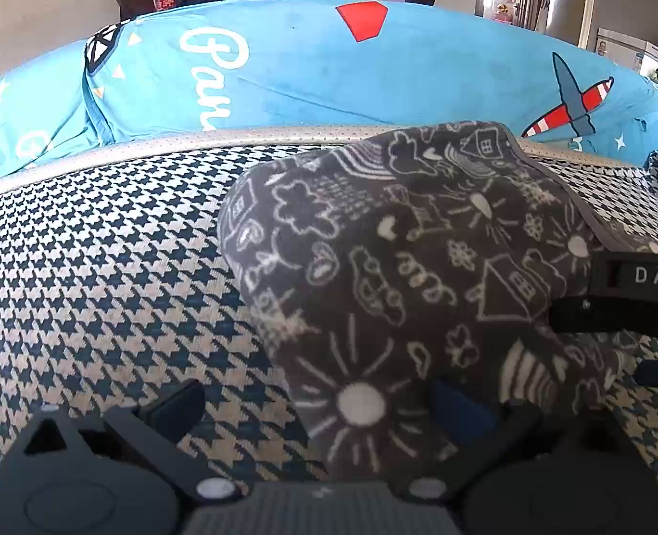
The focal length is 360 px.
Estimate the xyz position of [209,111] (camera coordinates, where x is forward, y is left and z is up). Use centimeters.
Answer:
(38.4, 14.0, 18.9)

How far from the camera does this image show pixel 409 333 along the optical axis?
13.6cm

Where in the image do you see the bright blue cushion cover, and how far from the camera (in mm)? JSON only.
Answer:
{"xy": [295, 73], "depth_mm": 371}

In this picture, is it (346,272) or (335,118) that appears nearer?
(346,272)

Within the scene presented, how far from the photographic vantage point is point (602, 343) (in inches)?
6.12

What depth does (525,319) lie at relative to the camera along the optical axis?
145 mm

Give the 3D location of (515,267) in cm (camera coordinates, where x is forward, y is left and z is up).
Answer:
(16.6, -9.5, 0.2)

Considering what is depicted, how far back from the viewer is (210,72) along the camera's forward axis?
1.184 ft

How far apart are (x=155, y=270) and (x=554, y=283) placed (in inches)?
10.48

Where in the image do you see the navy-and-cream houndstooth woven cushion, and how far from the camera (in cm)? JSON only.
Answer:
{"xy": [73, 275], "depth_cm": 24.1}

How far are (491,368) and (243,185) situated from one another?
0.154 m

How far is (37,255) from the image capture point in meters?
0.257

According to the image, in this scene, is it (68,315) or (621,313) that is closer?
(621,313)

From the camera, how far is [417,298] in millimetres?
145

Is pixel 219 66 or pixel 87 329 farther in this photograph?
pixel 219 66

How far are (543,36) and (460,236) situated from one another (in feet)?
1.395

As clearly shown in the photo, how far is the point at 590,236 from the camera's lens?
0.195 metres

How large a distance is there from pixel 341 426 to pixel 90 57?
1.649 ft

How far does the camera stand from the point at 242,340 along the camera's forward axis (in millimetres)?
206
